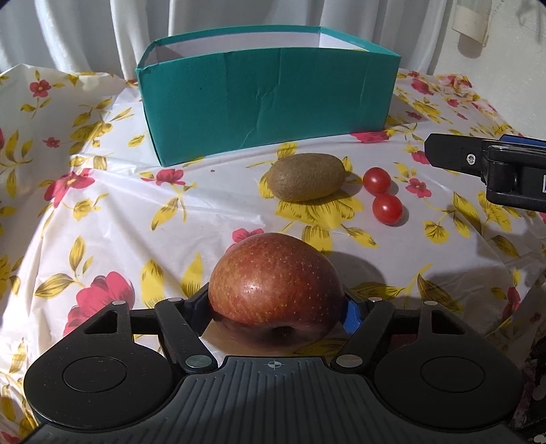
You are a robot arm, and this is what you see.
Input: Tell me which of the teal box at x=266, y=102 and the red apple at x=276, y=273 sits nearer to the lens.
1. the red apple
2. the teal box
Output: 1
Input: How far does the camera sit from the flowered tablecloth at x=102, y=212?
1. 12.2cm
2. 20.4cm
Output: 2
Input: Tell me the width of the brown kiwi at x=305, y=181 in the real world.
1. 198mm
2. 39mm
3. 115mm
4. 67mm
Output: 2
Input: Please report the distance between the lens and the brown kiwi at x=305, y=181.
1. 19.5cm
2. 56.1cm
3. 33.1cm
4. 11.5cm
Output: 1
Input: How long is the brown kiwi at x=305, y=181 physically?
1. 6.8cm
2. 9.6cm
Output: 1
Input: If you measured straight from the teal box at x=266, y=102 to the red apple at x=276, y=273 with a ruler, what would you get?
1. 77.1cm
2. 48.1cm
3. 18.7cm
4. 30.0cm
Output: 3
